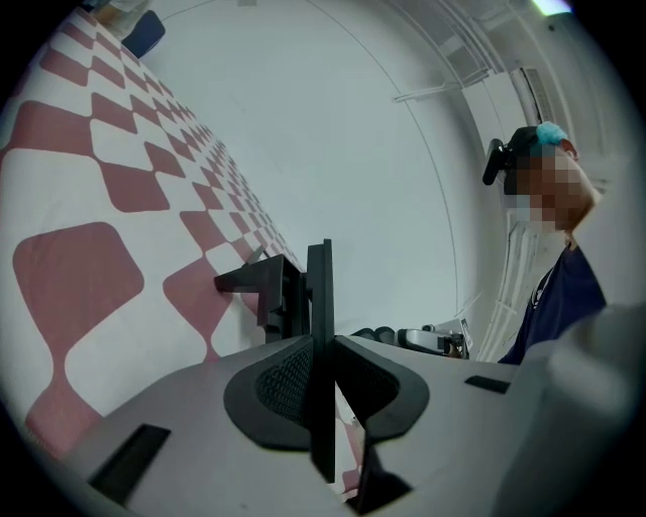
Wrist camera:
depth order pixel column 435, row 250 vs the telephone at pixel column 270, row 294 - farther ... Pixel column 435, row 250.
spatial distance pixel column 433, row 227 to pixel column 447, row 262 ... 0.442 metres.
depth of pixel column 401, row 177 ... 0.965 metres.
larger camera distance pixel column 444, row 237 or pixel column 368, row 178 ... Pixel column 444, row 237.
